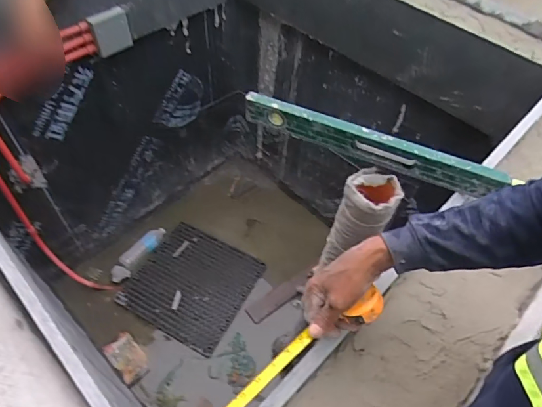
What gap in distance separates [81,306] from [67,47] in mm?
1039

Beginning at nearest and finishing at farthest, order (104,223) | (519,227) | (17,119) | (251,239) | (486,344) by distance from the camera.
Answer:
(519,227) < (486,344) < (17,119) < (104,223) < (251,239)

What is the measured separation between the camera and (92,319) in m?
1.676

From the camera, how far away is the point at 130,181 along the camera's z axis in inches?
70.76

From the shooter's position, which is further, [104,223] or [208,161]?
[208,161]

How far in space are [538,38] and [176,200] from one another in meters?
1.584

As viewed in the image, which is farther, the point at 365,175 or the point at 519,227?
the point at 365,175

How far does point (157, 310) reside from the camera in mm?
1744

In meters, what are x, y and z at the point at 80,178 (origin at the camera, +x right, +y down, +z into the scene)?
(-0.765, -0.099, 1.609)

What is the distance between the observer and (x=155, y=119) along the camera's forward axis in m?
1.668

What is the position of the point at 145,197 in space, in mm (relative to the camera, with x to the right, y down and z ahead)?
(-602, -27, 1922)

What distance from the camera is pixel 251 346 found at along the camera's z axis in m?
1.662

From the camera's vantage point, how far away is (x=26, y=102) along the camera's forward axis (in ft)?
4.242

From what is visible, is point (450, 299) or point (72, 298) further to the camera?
point (72, 298)

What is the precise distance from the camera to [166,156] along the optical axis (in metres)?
1.859

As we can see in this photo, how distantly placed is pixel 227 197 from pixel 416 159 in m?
1.476

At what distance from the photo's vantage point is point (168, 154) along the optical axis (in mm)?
1862

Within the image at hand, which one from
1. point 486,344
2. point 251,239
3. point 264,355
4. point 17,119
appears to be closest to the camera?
point 486,344

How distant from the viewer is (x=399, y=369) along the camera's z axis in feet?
1.857

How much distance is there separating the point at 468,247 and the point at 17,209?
60.09 inches

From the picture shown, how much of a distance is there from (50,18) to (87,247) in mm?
979

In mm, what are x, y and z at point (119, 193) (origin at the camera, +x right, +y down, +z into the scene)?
(-676, -45, 1793)

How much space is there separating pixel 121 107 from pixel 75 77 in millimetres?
212
